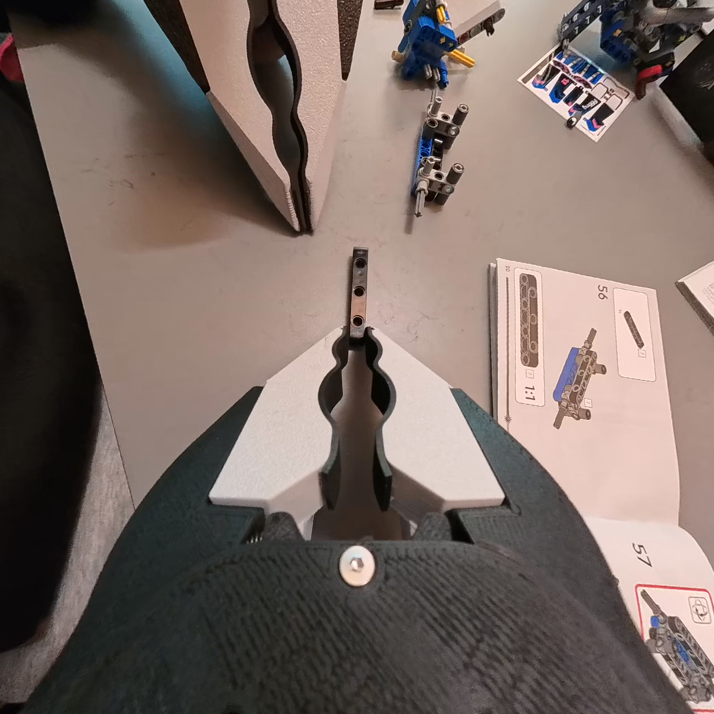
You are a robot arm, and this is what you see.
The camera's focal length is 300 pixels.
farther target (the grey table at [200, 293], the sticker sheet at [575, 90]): the sticker sheet
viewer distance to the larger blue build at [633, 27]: 0.24 m
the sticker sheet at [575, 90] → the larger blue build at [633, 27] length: 0.06 m
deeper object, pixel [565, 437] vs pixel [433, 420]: pixel [565, 437]
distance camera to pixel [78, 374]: 0.14 m
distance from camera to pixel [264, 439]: 0.08 m
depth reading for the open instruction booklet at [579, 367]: 0.17 m
